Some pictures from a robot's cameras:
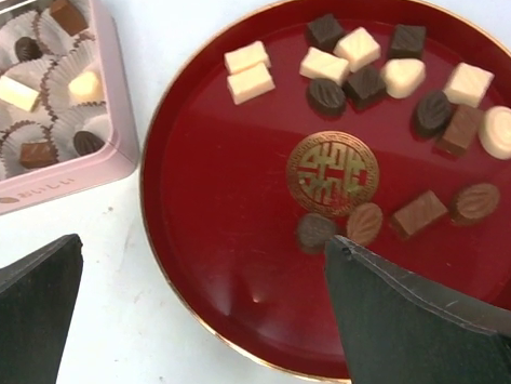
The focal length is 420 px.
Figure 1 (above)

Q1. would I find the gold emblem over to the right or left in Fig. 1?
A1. right

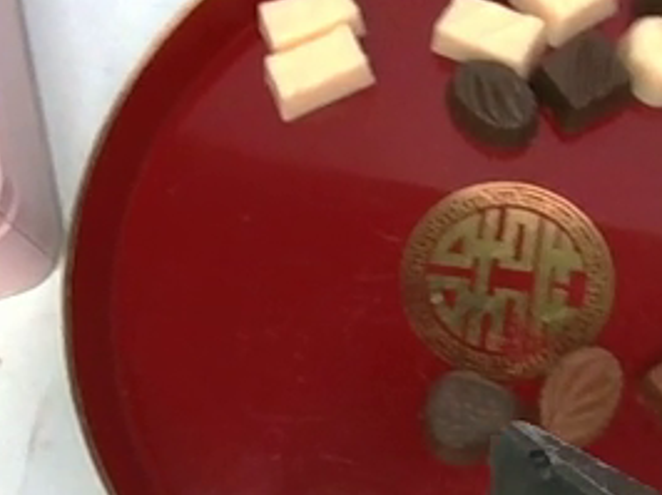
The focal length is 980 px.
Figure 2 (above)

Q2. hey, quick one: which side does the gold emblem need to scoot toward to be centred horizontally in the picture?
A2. left

